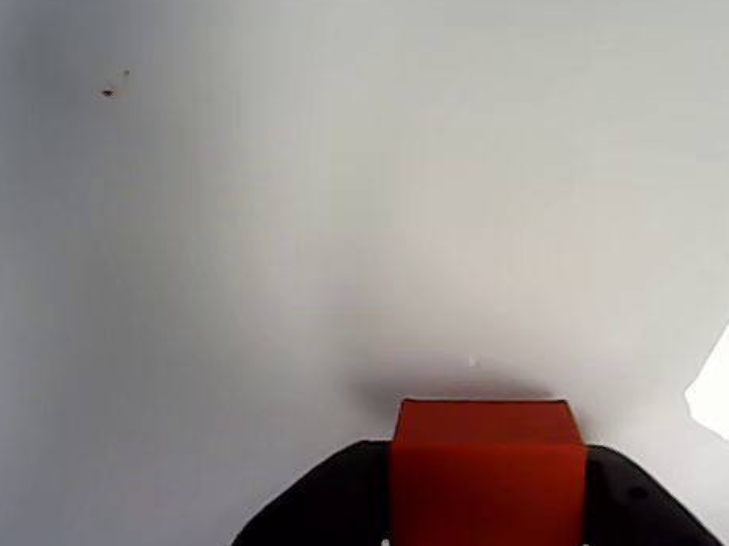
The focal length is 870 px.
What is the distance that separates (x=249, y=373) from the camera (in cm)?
12.9

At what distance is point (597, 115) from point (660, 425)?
0.154 feet

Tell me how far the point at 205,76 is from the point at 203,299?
3.4 centimetres

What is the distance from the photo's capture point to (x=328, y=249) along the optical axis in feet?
0.41

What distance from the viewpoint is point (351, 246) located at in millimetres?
126

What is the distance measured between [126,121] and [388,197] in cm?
4.4

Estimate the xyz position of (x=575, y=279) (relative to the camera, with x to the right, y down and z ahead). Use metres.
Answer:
(0.030, 0.001, 0.123)

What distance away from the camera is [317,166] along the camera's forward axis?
0.13 m

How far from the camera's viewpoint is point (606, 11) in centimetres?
12.1

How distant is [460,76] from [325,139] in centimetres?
2.2

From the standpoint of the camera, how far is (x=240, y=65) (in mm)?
127

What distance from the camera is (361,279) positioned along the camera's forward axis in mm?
126

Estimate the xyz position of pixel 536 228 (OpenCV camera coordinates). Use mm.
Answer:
(25, -6, 123)

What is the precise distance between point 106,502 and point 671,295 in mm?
96

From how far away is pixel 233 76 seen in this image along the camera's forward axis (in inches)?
5.00

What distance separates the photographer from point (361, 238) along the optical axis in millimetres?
126

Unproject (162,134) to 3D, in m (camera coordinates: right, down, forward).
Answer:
(-0.032, -0.021, 0.129)

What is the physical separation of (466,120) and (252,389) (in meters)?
0.05
